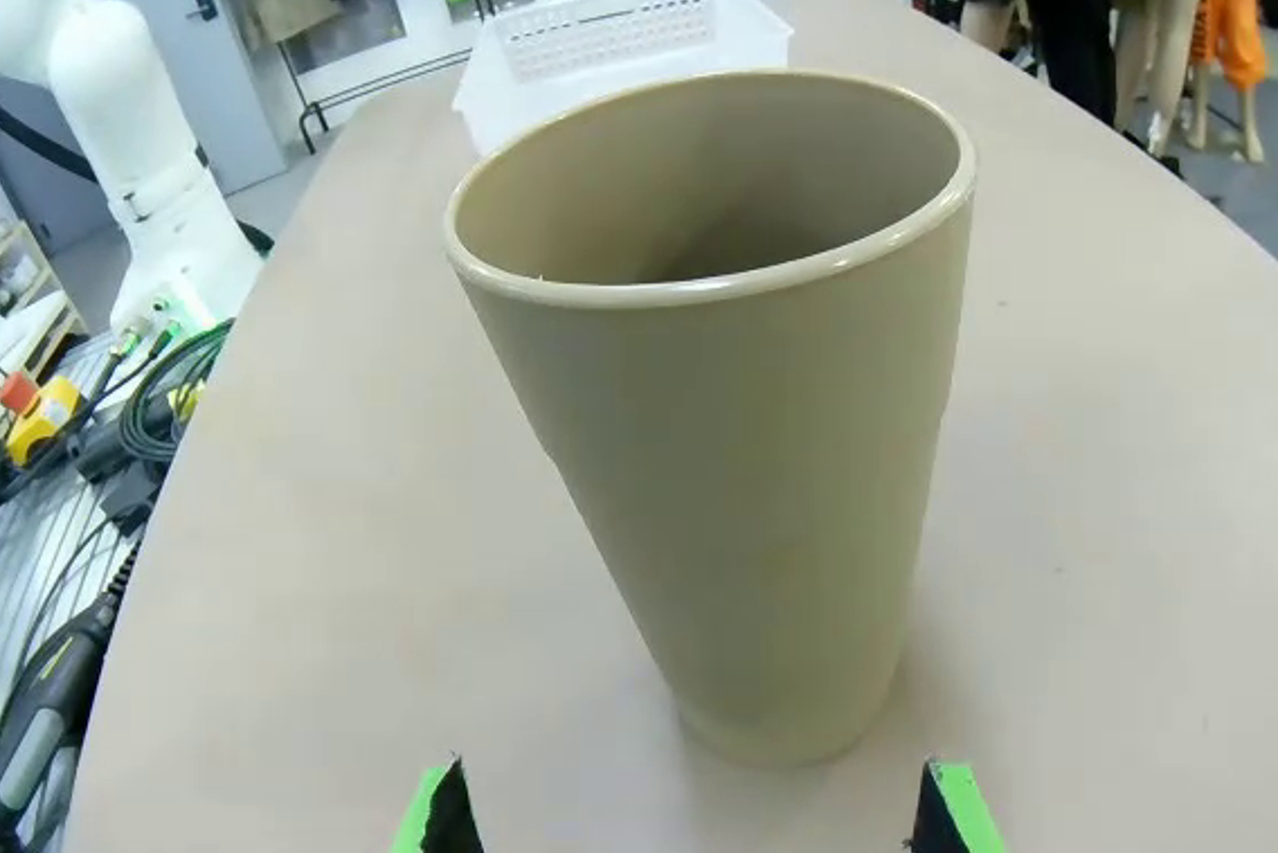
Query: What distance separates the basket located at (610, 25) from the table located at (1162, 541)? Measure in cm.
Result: 63.8
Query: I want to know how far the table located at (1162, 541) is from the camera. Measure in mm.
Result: 242
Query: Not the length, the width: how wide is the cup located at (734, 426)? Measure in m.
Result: 0.073
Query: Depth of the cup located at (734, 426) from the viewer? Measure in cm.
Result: 11.4
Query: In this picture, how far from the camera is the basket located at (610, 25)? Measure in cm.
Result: 62.4
